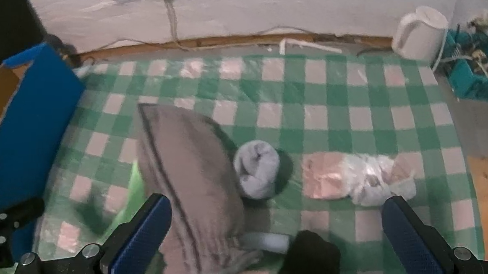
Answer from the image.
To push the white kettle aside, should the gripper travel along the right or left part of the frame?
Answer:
Right.
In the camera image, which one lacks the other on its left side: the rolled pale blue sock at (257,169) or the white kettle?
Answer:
The rolled pale blue sock.
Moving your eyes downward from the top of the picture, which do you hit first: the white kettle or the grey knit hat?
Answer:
The white kettle.
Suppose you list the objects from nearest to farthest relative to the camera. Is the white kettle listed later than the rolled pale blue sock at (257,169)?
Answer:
Yes.
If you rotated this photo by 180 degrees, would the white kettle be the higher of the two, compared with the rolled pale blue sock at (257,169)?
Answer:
No.
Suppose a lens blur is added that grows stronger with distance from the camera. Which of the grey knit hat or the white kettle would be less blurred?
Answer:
The grey knit hat.
